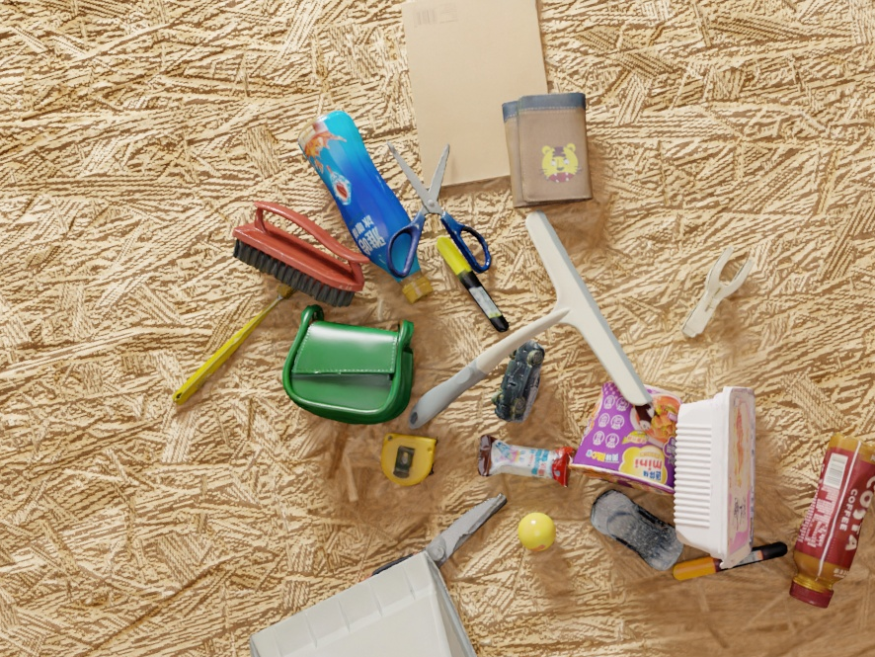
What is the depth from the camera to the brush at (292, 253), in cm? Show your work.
Edge pixels: (238, 226), (360, 290)
Actual size across the line of sight ≈ 14.6 cm
Size in pixels = √((360 - 238)² + (290 - 226)²) = 138 px
Focal length ≈ 910 px
Depth = focal length · actual size / size in pixels = 910 · 14.6 / 138 = 96.3 cm
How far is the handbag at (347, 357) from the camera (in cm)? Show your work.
Edge pixels: (283, 365), (413, 365)
Actual size across the line of sight ≈ 13.9 cm
Size in pixels = 413 - 283 = 130 px
Depth = focal length · actual size / size in pixels = 910 · 13.9 / 130 = 97.3 cm
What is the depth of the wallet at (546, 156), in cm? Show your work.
Edge pixels: (541, 94), (549, 204)
Actual size across the line of sight ≈ 11.8 cm
Size in pixels = √((549 - 541)² + (204 - 94)²) = 110 px
Depth = focal length · actual size / size in pixels = 910 · 11.8 / 110 = 97.6 cm
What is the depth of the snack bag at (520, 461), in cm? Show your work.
Edge pixels: (478, 456), (569, 468)
Actual size across the line of sight ≈ 9.8 cm
Size in pixels = √((569 - 478)² + (468 - 456)²) = 92 px
Depth = focal length · actual size / size in pixels = 910 · 9.8 / 92 = 96.9 cm
